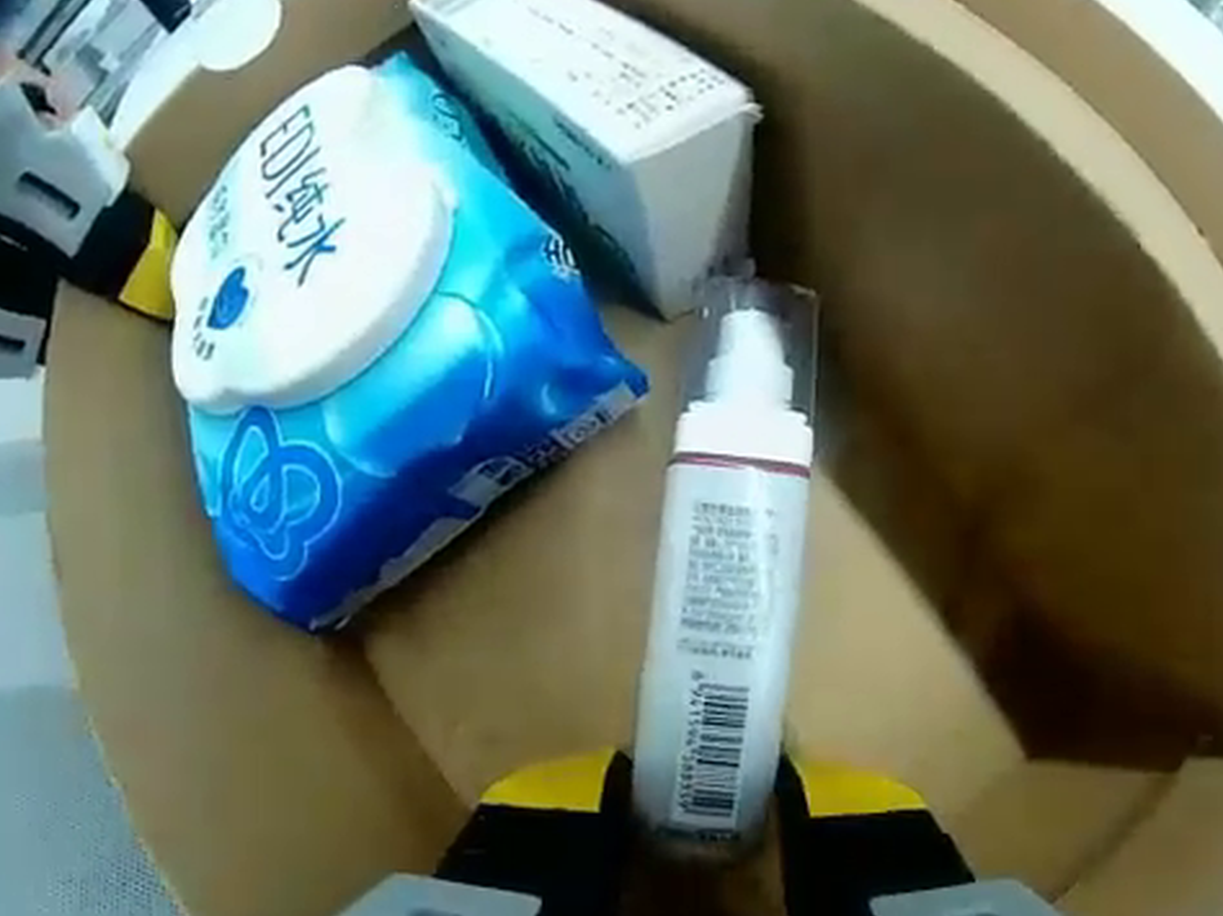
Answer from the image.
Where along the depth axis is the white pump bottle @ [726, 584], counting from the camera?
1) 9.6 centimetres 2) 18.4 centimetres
1
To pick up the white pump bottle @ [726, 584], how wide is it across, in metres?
0.027 metres
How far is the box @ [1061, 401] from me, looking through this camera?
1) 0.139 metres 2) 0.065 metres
2
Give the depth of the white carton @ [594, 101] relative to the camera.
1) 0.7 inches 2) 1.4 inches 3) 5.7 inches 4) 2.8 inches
4
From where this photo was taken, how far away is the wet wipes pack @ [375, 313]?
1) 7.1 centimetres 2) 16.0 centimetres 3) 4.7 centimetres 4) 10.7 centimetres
1
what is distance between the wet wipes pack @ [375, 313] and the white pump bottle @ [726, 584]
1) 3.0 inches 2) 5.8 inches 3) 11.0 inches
1
